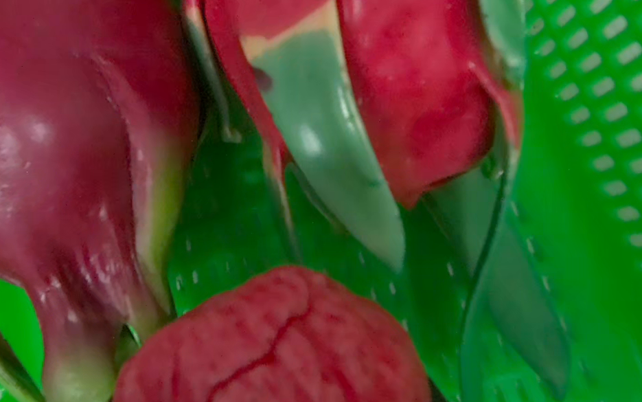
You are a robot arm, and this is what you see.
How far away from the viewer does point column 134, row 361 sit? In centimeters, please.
7.9 cm.
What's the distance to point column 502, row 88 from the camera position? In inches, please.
3.7 in.
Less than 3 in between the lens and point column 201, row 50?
No.
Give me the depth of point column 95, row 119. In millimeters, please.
93 mm.
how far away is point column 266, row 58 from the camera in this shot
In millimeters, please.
88 mm.
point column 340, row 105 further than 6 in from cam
No.
